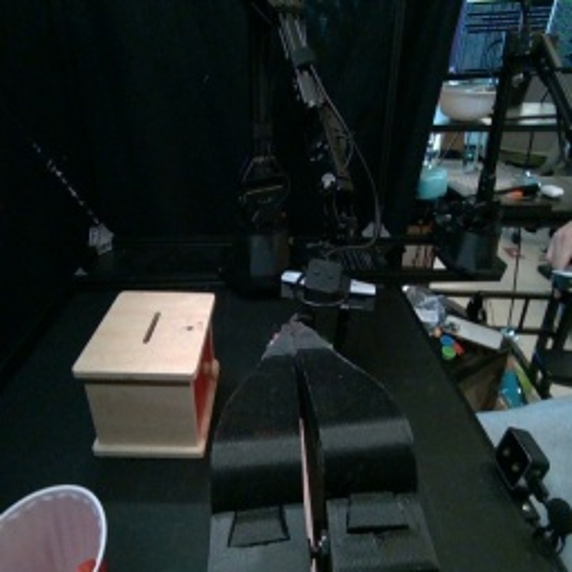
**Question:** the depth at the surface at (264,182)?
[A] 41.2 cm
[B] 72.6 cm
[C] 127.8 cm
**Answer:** [B]

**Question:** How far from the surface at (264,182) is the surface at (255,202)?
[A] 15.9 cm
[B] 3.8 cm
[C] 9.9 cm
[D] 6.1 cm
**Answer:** [B]

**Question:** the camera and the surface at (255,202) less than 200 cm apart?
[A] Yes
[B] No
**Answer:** [A]

